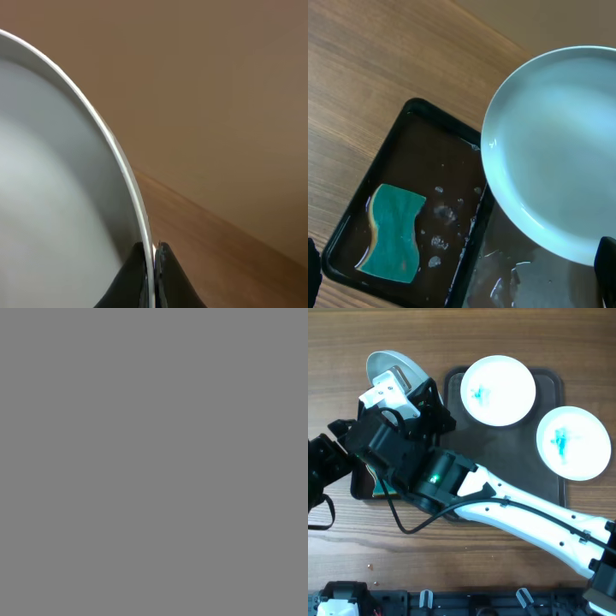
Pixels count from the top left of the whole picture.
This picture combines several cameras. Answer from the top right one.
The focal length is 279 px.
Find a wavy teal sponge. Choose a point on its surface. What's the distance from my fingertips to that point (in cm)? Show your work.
Where the fingertips would meet: pixel (456, 253), depth ≈ 9.5 cm
Wavy teal sponge: pixel (394, 231), depth ≈ 36.1 cm
Forward = object depth - fingertip depth = 36.1 - 9.5 = 26.6 cm
Right of the fingertips ≈ -8.2 cm
Down from the fingertips ≈ 6.6 cm
Straight-line distance = √(forward² + right² + down²) = √(26.6² + (-8.2)² + 6.6²) = 28.6 cm
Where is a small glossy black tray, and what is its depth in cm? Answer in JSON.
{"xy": [374, 174], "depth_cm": 39.2}
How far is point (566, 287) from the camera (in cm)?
46.7
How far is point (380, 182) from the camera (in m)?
0.392
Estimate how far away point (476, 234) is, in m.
0.426
